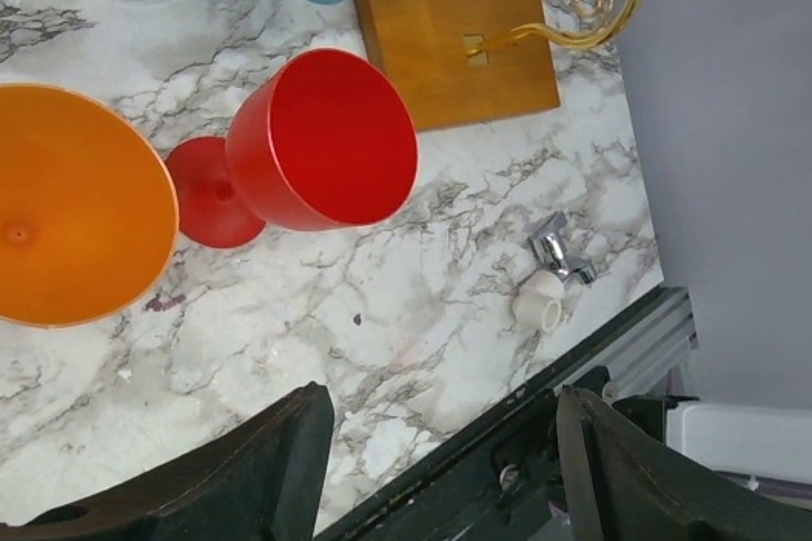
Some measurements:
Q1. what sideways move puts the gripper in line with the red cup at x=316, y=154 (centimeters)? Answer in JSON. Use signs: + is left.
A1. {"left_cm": 7.8}

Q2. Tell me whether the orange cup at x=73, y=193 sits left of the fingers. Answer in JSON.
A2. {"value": true}

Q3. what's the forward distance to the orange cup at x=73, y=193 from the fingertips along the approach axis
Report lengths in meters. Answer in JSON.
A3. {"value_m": 0.140}

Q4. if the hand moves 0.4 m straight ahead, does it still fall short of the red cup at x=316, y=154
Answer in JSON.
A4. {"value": false}

